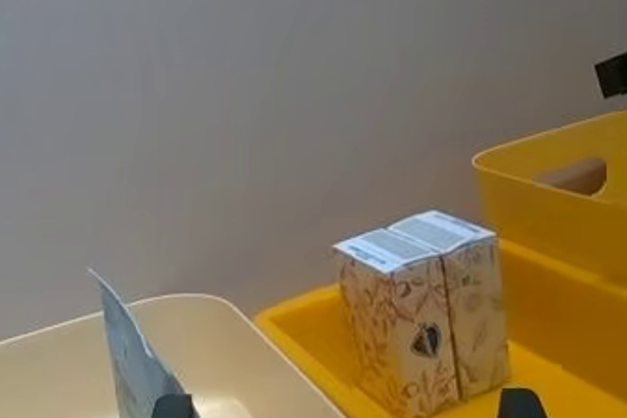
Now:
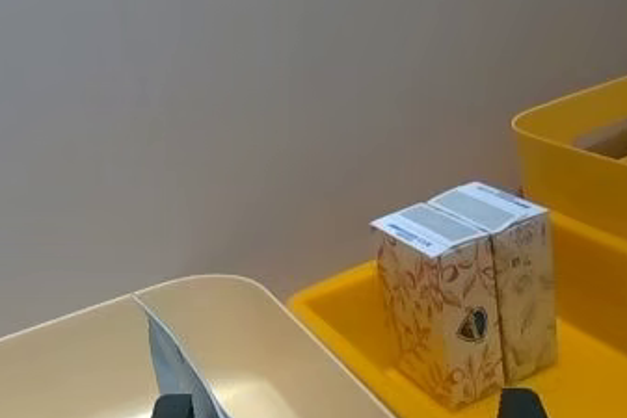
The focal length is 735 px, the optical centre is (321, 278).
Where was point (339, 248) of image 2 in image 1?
[308, 274]
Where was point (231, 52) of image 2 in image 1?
[208, 88]
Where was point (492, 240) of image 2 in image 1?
[442, 259]
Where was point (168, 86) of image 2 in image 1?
[148, 117]
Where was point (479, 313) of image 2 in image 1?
[431, 329]
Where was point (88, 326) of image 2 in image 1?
[66, 339]
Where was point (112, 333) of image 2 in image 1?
[88, 347]
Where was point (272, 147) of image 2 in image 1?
[245, 177]
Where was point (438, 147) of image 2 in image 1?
[403, 182]
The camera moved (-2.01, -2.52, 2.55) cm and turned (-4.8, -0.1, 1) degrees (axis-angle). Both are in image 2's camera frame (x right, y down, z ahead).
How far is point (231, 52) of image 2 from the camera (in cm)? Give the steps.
In image 1: (208, 88)
Lens distortion: small
Corrected for the turn = (208, 88) rotated by (4.8, 0.1, -1) degrees = (203, 23)
Disparity in y = 23 - 52 = -29 px
Pixels from centre = 23 - 278 = -255 px
Depth = (focal length * move down - pixels from centre * move ahead) / disparity = (735 * (-2.52) - (-255) * 2.55) / (-29) = (-1852.2 - (-650.25)) / (-29) = -1201.95 / (-29) = 41.4 cm
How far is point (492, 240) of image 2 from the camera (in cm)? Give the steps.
In image 1: (442, 259)
Lens distortion: small
Corrected for the turn = (442, 259) rotated by (4.8, 0.1, -1) degrees = (443, 195)
Disparity in x = 443 - 492 = -49 px
Pixels from centre = 443 - 321 = 122 px
Depth = (focal length * move right - pixels from centre * move ahead) / disparity = (735 * (-2.01) - 122 * 2.55) / (-49) = (-1477.35 - 311.1) / (-49) = -1788.45 / (-49) = 36.5 cm
